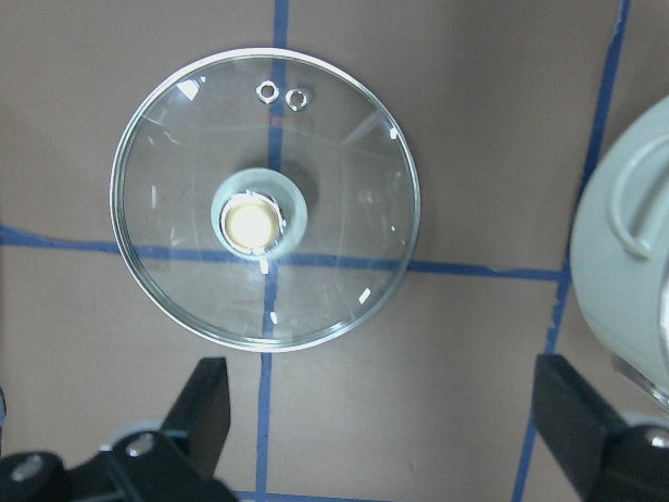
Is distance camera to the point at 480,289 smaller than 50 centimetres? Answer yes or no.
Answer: Yes.
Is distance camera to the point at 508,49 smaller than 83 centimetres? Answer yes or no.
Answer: Yes.
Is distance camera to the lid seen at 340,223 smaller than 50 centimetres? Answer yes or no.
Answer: Yes.
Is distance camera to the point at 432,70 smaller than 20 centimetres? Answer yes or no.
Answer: No.
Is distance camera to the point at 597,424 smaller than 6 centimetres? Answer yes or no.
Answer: No.
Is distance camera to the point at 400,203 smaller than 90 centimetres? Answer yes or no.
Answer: Yes.
